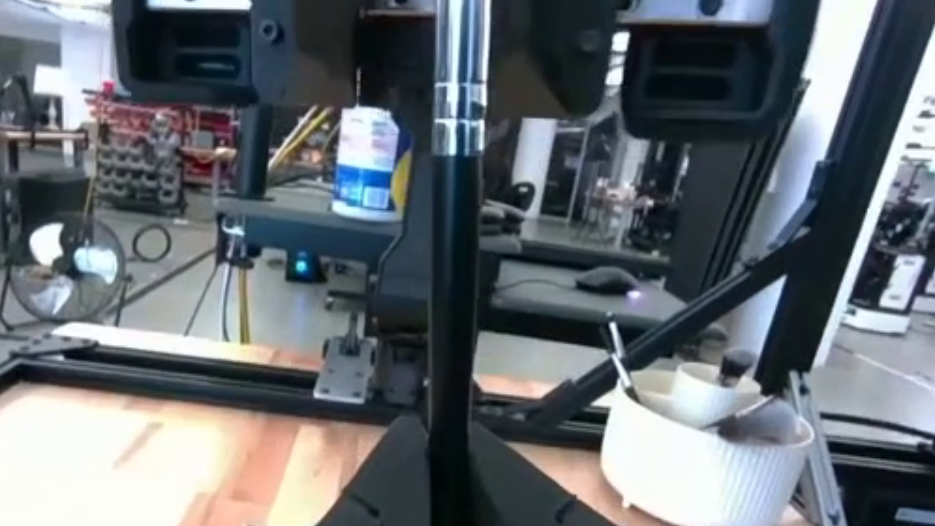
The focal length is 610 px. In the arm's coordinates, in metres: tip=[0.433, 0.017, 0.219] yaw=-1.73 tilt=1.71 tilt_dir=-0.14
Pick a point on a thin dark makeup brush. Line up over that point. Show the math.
Thin dark makeup brush: at (447, 224)
Spot straight below the gripper: below the image
Offset right in the image ≈ -0.007 m
Offset up in the image ≈ -0.015 m (as if seen from straight overhead; perspective puts the point's pixel above the landing spot)
Image right, in the arm's axes = (cos(yaw), sin(yaw)) = (cos(-1.73), sin(-1.73)) = (-0.159, -0.987)
Image up, in the arm's axes = (-sin(yaw), cos(yaw)) = (0.987, -0.159)
Move = offset right × image right + offset up × image up = -0.007 × (-0.159, -0.987) + (-0.015) × (0.987, -0.159) = (-0.014, 0.009) m
Goal = tip + move = (0.433, 0.017) + (-0.014, 0.009) = (0.419, 0.026) m
Length of the move = √((-0.014)² + 0.009²) = 0.017 m
Lined up to begin with (within 0.02 m)? 0.017 < 0.02, so yes
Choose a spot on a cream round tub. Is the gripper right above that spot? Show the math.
Cream round tub: at (706, 459)
Spot straight below the gripper: below the image
Offset right in the image ≈ 0.229 m
Offset up in the image ≈ 0.305 m
Image right, in the arm's axes = (cos(yaw), sin(yaw)) = (cos(-1.73), sin(-1.73)) = (-0.159, -0.987)
Image up, in the arm's axes = (-sin(yaw), cos(yaw)) = (0.987, -0.159)
Move = offset right × image right + offset up × image up = 0.229 × (-0.159, -0.987) + 0.305 × (0.987, -0.159) = (0.265, -0.275) m
Goal = tip + move = (0.433, 0.017) + (0.265, -0.275) = (0.698, -0.258) m
Length of the move = √(0.265² + (-0.275)²) = 0.382 m
Lined up (within 0.02 m)? 0.382 ≥ 0.02, so no
